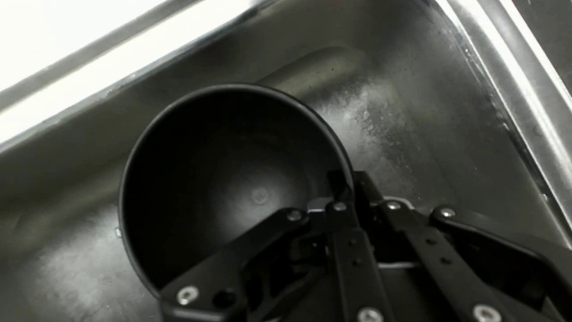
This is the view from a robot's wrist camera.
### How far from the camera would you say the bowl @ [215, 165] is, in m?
0.199 meters

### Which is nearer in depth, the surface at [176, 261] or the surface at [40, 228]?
the surface at [176, 261]

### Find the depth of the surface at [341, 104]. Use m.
0.278 meters

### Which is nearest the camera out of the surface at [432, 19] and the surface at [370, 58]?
the surface at [432, 19]

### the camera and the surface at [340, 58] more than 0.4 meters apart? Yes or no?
no

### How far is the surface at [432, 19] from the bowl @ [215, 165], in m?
0.149 meters

